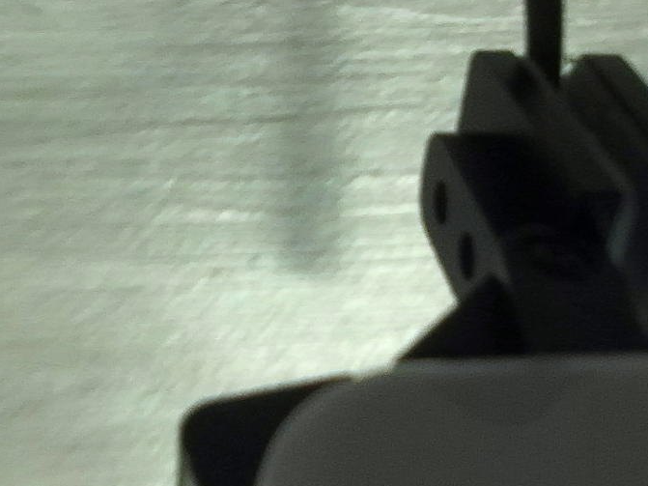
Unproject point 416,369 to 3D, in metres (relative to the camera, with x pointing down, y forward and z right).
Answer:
(0.010, 0.086, 0.007)

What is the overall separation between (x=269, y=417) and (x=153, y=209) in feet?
0.419

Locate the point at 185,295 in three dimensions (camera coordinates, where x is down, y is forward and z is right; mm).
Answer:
(12, 232, -31)

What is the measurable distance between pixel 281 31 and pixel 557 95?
80 millimetres

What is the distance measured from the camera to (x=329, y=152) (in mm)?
225

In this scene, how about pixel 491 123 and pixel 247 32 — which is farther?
pixel 247 32

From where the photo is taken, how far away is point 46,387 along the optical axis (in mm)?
234

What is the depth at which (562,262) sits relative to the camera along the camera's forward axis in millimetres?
121

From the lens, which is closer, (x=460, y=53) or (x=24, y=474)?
(x=460, y=53)

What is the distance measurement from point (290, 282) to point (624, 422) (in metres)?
0.157

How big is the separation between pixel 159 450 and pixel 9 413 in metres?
0.037

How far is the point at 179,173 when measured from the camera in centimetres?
21.9

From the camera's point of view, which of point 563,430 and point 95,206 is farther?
point 95,206

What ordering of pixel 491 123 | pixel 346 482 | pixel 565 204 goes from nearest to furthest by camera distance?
pixel 346 482 → pixel 565 204 → pixel 491 123

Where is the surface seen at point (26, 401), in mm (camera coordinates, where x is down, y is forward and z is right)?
(36, 235, -68)

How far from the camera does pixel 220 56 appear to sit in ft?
0.687

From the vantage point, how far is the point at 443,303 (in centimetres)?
25.0

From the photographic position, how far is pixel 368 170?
230 mm

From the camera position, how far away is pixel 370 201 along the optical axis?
23.3cm

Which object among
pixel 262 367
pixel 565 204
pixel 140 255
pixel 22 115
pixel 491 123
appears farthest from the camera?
pixel 262 367

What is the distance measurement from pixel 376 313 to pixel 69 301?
2.77 inches

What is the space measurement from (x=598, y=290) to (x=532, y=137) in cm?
2.5

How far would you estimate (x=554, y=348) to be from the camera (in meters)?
0.108
